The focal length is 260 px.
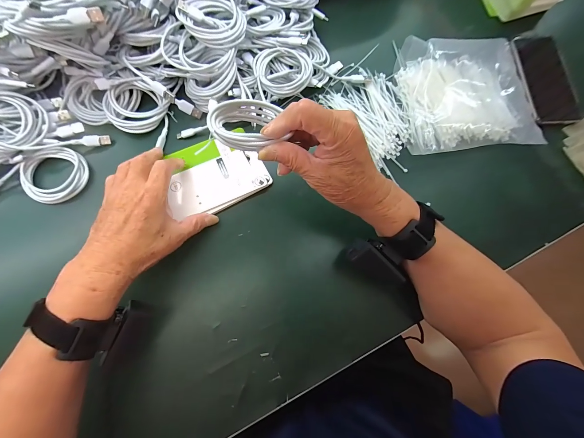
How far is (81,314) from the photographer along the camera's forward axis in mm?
237

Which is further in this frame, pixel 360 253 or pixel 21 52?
pixel 21 52

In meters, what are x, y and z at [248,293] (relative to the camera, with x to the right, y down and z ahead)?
(-0.057, 0.097, 0.339)

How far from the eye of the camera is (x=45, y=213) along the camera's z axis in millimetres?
454

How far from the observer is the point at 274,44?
36.3cm

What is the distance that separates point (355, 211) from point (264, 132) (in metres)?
0.122

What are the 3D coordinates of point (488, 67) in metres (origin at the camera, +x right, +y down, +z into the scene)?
(0.296, -0.228, 0.389)

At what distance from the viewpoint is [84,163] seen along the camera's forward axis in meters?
0.361

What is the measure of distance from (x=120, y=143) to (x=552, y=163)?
61.9cm

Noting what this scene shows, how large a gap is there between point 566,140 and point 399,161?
25.6 cm

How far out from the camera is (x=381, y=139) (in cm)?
37.8

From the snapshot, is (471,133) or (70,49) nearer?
(70,49)

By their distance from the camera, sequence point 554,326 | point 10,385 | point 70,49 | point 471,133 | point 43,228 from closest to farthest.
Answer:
1. point 10,385
2. point 554,326
3. point 70,49
4. point 471,133
5. point 43,228

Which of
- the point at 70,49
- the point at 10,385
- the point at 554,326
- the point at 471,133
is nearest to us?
the point at 10,385

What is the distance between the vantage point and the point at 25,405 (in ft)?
0.692

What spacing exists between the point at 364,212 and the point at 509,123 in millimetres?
295

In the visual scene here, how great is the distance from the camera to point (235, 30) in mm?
348

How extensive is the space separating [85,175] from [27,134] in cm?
8.3

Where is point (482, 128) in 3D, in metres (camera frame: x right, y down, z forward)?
(0.272, -0.129, 0.369)

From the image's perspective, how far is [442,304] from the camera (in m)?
0.293

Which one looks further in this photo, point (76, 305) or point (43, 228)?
point (43, 228)

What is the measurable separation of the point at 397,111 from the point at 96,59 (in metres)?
0.414

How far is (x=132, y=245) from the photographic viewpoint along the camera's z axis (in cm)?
26.8
